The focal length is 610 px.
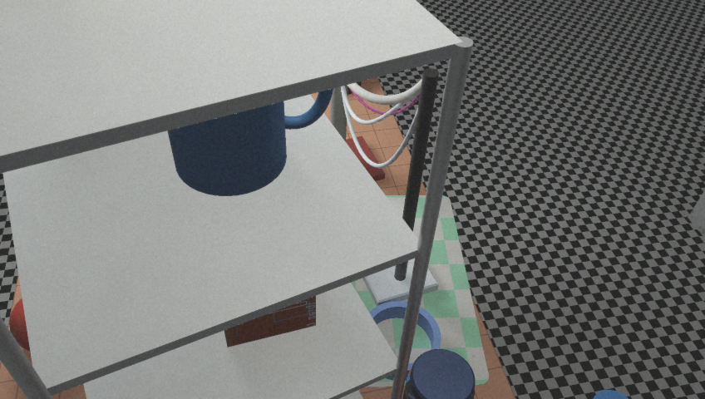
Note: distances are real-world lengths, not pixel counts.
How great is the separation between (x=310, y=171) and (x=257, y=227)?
0.067 meters

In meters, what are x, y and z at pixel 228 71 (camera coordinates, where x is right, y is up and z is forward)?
(-0.056, 0.057, 0.275)

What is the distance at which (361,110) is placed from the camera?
1.041 meters

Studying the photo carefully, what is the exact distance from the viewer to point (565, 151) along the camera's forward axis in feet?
8.001

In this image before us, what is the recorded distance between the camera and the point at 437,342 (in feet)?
2.294

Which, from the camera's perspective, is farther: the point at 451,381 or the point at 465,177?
the point at 465,177

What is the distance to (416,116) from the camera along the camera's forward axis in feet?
2.000

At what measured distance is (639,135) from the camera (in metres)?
2.533

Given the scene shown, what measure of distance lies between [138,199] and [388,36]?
22.8 centimetres

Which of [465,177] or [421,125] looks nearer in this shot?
[421,125]

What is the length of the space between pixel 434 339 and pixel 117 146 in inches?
16.18

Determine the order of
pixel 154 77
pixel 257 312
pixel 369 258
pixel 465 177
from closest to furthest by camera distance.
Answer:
pixel 154 77 < pixel 257 312 < pixel 369 258 < pixel 465 177

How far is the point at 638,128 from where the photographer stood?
2.564m

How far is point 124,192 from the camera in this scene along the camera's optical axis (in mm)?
437

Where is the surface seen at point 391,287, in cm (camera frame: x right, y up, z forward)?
(4.8, -10.9, 76.3)

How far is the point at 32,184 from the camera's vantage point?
0.438 m

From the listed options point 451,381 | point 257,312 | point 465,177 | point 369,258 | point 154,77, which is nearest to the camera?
point 154,77

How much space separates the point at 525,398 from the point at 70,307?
1.545m

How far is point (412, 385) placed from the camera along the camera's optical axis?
56.9cm

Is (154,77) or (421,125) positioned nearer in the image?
(154,77)

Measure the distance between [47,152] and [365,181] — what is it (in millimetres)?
251

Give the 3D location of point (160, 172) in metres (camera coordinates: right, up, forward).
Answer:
(-0.141, 0.020, 0.453)

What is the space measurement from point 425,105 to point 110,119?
374 millimetres
